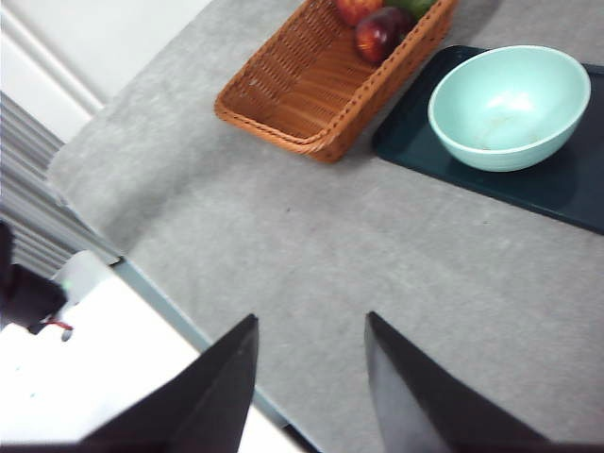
- For alignment with the dark green plate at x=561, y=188, is a left correction of the hand required?
A) No
B) Yes
- A)
- How far away does the bowl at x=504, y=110 sit from the point where this was shot?
A) 16.0 in
B) 52.5 in
C) 95.2 in
D) 29.0 in
- A)
- Q: lateral offset of the bowl from the end effector's fingertips.
A) 7.3 in left
B) 7.3 in right
- B)
